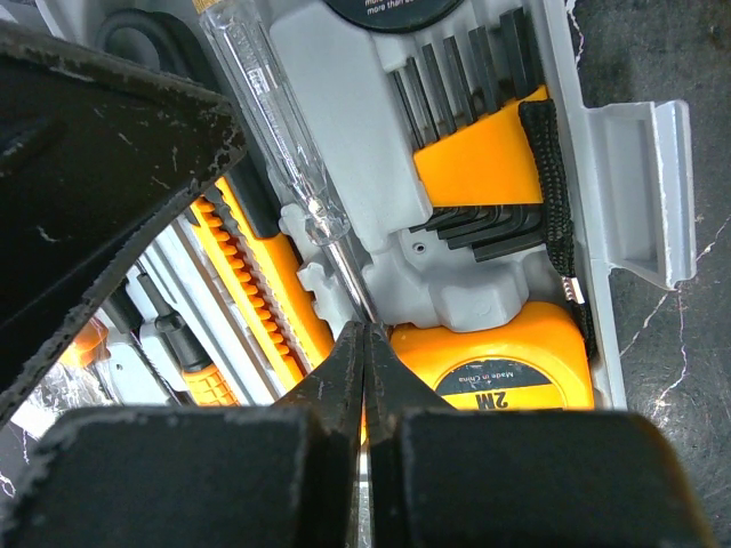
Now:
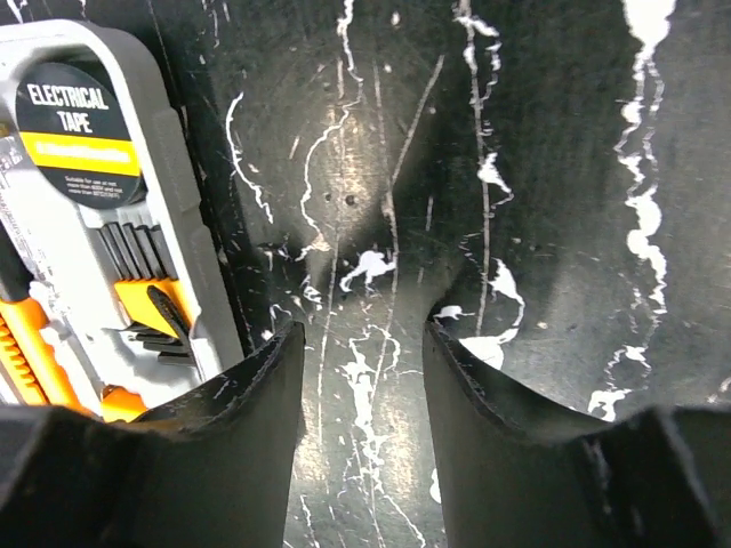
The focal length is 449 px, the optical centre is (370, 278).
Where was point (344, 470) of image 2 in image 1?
hidden
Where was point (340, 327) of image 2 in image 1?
hidden
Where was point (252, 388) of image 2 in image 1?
on the gripper
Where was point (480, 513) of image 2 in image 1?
on the gripper
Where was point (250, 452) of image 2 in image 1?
on the gripper
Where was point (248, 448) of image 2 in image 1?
on the gripper
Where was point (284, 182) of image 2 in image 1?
hidden
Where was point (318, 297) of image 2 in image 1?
hidden
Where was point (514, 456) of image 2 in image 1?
on the gripper
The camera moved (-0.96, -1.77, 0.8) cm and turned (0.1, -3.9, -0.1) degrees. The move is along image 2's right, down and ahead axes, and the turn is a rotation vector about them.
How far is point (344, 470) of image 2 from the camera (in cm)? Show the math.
Same point in image 1: hidden, so can't triangulate
Estimated depth ~ 20.3 cm
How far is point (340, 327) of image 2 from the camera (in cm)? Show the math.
Same point in image 1: hidden, so can't triangulate
Estimated depth ~ 16.2 cm
